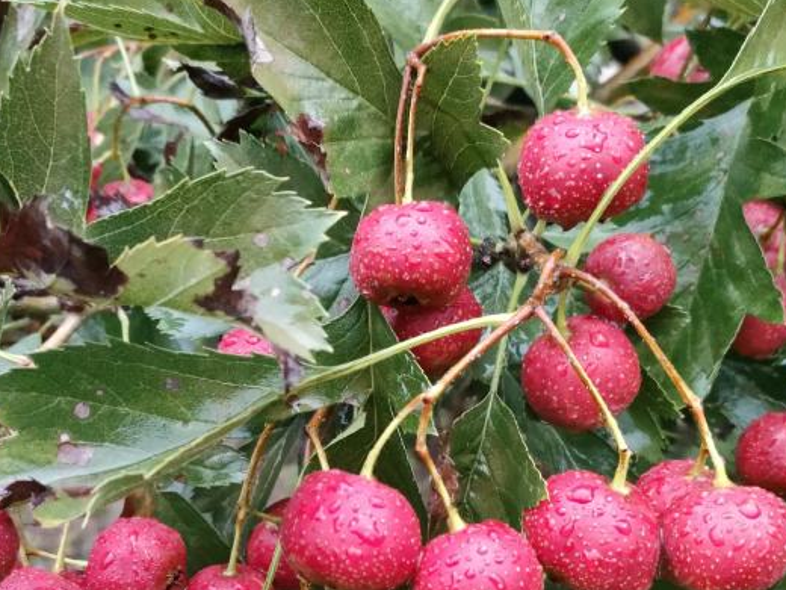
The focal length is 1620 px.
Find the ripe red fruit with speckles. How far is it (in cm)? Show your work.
Location: (351, 534)
Endpoints: (287, 506), (417, 562)
Size in the image = sqrt((417 - 287)^2 + (562 - 506)^2) = 142 px
True size: about 2.3 cm
Depth = focal length * true size / size in the image = 1620 * 2.3 / 142 = 26.2 cm
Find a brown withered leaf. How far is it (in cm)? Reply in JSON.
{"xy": [50, 256], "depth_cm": 26.7}
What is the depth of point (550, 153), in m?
0.27
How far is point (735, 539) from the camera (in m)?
0.27
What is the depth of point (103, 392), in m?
0.27
